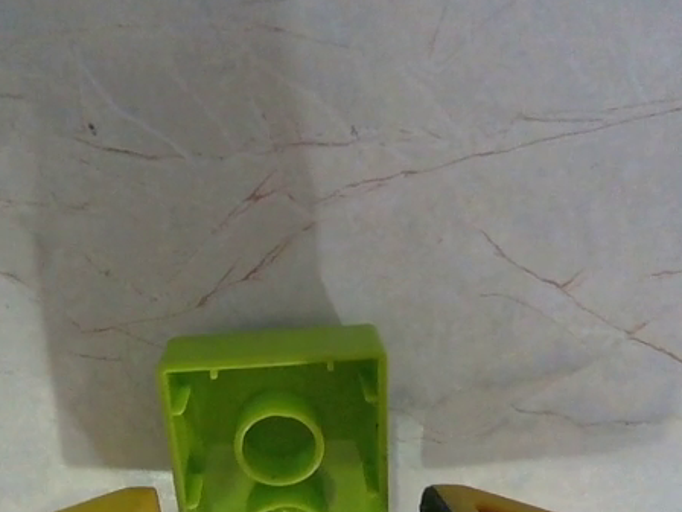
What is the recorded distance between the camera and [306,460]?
87mm

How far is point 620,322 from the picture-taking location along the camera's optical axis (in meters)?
0.100

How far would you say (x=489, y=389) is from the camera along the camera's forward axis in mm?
101

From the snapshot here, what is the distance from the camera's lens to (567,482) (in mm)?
108

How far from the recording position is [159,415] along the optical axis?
9.6 cm

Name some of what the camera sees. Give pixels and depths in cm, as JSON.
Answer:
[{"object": "upside-down lime-green lego", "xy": [277, 430], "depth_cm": 8.9}]

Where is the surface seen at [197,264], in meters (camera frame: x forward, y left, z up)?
(0.090, 0.022, -0.001)

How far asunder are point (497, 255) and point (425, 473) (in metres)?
0.040

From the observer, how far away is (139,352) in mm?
93

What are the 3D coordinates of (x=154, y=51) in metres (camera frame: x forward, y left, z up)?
(0.081, 0.025, 0.028)

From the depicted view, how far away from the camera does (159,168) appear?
85 millimetres

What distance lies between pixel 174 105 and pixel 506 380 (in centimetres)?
6.8

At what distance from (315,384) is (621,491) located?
6.3 cm

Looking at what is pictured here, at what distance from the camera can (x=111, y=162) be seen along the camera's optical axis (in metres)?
0.084
